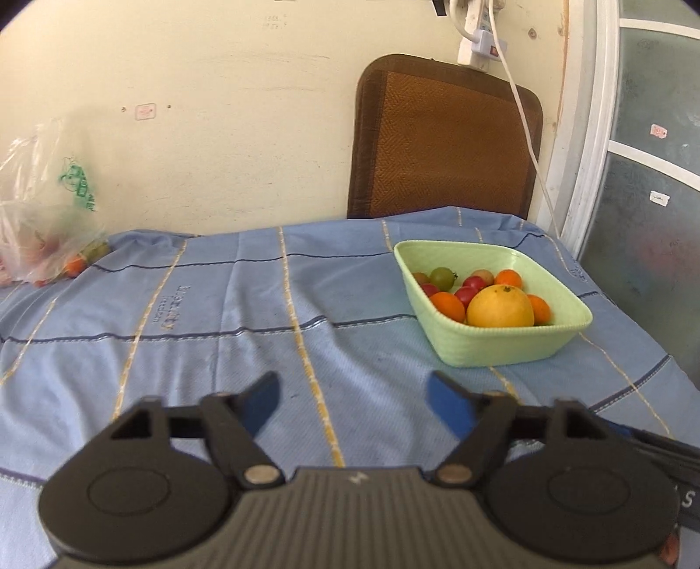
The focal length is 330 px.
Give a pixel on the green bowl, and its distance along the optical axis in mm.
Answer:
(502,345), 237 mm

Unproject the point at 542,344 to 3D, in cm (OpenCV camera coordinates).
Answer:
(15.9, 3.7, 24.7)

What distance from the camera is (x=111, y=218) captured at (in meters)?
0.41

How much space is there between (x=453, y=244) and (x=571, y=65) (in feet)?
1.75

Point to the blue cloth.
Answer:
[218,332]

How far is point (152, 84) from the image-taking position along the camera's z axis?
322mm

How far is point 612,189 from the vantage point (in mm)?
446

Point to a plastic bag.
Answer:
(39, 218)

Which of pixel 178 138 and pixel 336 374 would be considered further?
pixel 178 138

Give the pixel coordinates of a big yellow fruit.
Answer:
(500, 306)

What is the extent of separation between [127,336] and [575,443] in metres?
0.33

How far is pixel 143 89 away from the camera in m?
0.32

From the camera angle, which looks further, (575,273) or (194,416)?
(575,273)

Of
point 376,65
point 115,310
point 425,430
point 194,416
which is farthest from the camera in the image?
point 376,65

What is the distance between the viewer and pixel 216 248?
439 millimetres

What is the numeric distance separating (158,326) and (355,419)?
0.21 meters

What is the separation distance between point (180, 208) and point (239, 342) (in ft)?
1.01

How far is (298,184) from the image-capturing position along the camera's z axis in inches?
18.86

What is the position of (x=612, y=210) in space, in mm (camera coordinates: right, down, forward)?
(481, -172, 460)

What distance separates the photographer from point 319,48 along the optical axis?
36.5cm

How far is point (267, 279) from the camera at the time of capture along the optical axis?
36.7 cm
